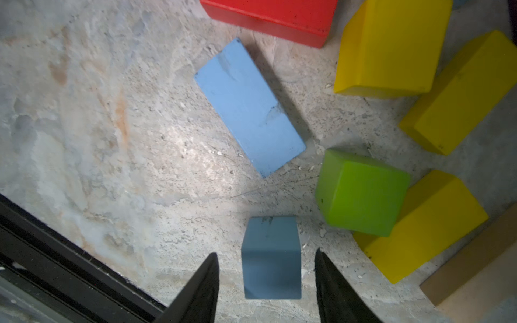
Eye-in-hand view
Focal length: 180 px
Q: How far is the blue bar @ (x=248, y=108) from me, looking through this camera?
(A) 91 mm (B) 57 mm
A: (A) 91 mm
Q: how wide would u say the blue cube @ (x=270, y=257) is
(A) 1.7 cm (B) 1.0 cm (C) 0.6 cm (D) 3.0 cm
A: (D) 3.0 cm
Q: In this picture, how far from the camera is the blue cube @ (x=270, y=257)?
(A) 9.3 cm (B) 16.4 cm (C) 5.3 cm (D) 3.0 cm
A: (A) 9.3 cm
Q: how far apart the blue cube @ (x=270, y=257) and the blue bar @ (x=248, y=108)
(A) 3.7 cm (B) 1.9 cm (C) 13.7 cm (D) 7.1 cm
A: (D) 7.1 cm
